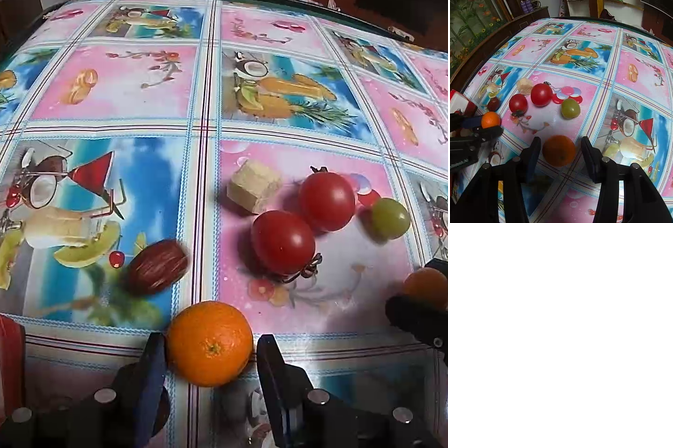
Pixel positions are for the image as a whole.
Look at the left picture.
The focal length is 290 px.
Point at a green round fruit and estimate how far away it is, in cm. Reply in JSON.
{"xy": [390, 217], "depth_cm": 14.1}
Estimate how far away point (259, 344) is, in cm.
11.2
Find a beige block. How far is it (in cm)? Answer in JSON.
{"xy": [254, 186], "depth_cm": 13.4}
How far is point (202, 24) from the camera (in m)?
0.24
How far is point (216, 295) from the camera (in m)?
0.14
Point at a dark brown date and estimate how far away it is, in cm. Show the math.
Pixel: (158, 267)
Edge pixels: (140, 250), (169, 288)
Size in the image = √((169 − 140)² + (288 − 250)²) = 48 px
Physical size ≈ 2.1 cm
Depth = focal length × physical size ÷ size in the image = 290 × 2.1 ÷ 48 = 12.7 cm
